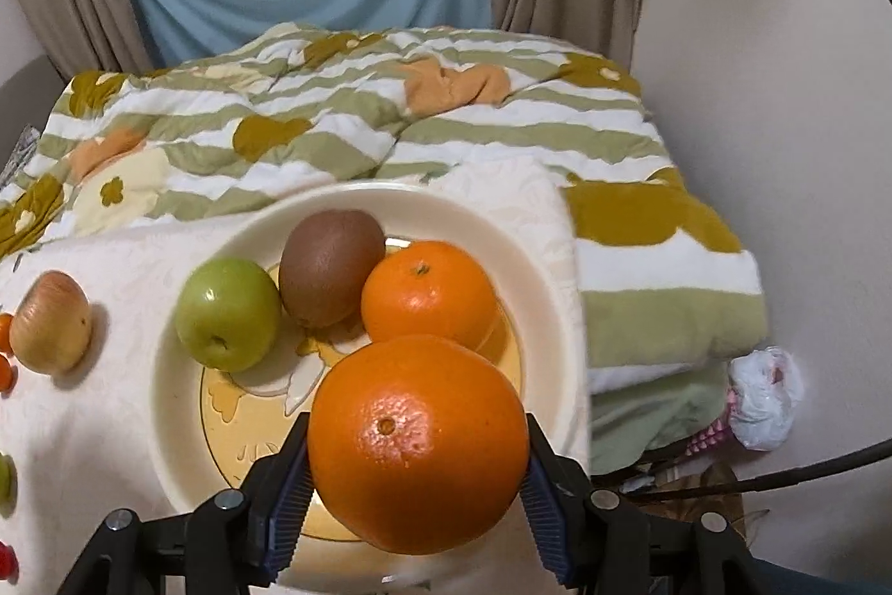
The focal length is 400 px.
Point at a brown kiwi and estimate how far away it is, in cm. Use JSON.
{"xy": [330, 266], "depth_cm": 17.2}
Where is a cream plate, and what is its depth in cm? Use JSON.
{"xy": [181, 398], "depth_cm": 17.1}
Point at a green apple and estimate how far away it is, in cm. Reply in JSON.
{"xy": [229, 313], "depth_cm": 15.4}
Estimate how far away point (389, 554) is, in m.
0.128
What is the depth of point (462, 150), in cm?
58.2
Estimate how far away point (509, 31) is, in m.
0.959
